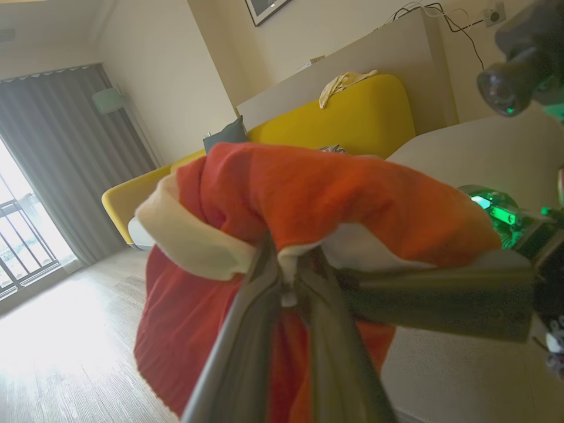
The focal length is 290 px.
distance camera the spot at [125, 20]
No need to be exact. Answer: 2.6 m from the camera.
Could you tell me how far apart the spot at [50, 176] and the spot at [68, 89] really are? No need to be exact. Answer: The distance is about 1.0 m.
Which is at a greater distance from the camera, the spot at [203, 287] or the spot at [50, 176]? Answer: the spot at [50, 176]
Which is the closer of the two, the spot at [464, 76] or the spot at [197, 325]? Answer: The spot at [197, 325] is closer.
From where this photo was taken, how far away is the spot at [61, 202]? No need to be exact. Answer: The spot at [61, 202] sits about 3.0 m away.
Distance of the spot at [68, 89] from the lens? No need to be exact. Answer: Estimated at 3.1 m.
